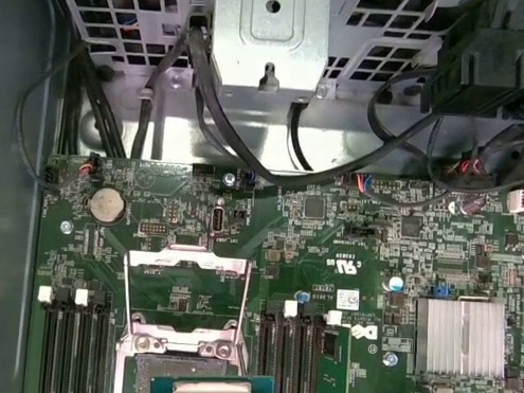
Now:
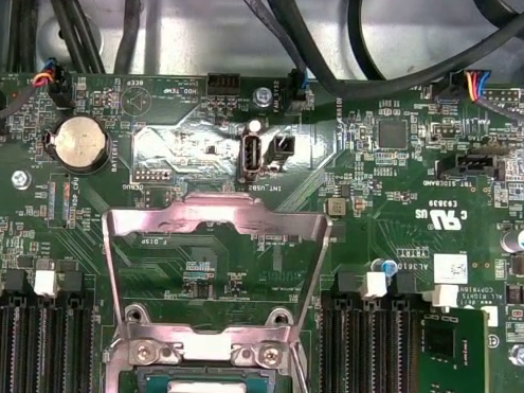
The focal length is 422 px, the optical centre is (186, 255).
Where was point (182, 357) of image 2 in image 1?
[166, 348]
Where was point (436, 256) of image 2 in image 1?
[338, 291]
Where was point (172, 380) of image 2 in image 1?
[159, 363]
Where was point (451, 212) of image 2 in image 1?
[350, 262]
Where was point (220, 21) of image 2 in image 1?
[205, 121]
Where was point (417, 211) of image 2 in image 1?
[328, 260]
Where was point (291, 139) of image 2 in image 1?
[244, 211]
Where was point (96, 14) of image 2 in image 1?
[121, 110]
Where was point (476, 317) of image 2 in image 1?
[346, 332]
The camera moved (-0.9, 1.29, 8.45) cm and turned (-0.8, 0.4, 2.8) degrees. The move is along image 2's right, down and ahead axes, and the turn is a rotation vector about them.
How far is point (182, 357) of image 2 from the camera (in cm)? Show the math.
Same point in image 1: (166, 348)
Lens distortion: small
With the camera's turn undone = (166, 348) rotated by (0.8, -0.4, -2.8) degrees = (168, 343)
Parallax in x = 168 - 182 = -14 px
Pixels from centre = 168 - 186 = -18 px
Depth = (focal length * move right - pixels from centre * move ahead) / parallax = (422 * (-0.9) - (-18) * 8.45) / (-14) = (-379.8 - (-152.1)) / (-14) = -227.7 / (-14) = 16.3 cm
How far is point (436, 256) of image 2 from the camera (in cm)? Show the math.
Same point in image 1: (338, 291)
Lens distortion: small
With the camera's turn undone = (338, 291) rotated by (0.8, -0.4, -2.8) degrees = (336, 278)
Parallax in x = 336 - 436 = -100 px
Pixels from centre = 336 - 186 = 150 px
Depth = (focal length * move right - pixels from centre * move ahead) / parallax = (422 * (-0.9) - 150 * 8.45) / (-100) = (-379.8 - 1267.5) / (-100) = -1647.3 / (-100) = 16.5 cm
